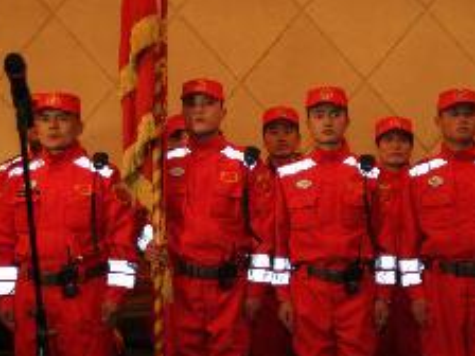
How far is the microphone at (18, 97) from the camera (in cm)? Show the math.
Edges: (11, 52), (28, 130)
True size parallel to the image plane: about 22.1 cm
Apparent size = sqrt((28 - 11)^2 + (130 - 52)^2) = 80 px
Focal length: about 920 px
Depth = focal length * true size / apparent size = 920 * 22.1 / 80 = 254.2 cm
